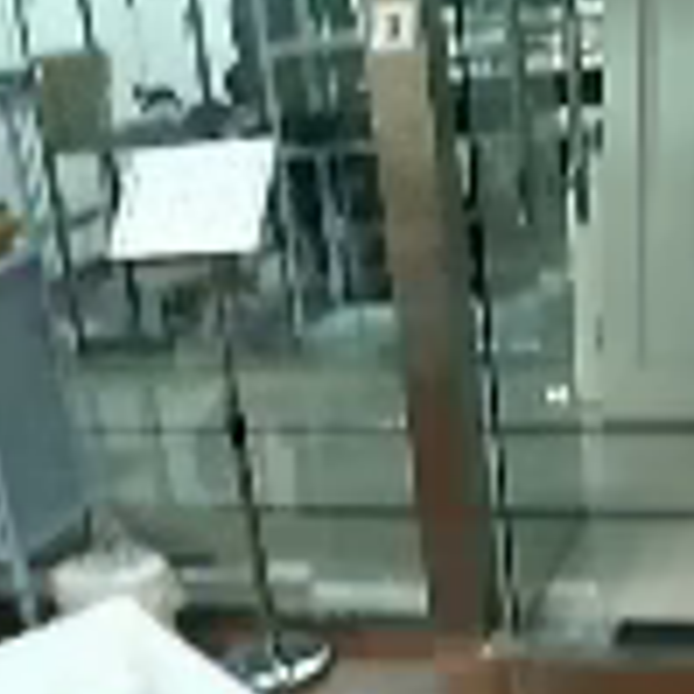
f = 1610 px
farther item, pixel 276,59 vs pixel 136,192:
Pixel 276,59.
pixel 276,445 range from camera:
4.0 m.
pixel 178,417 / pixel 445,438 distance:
0.8 m.
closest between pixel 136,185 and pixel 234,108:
Pixel 136,185.
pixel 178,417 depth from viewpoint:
3.9 m.
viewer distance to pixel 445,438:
3.5 m.
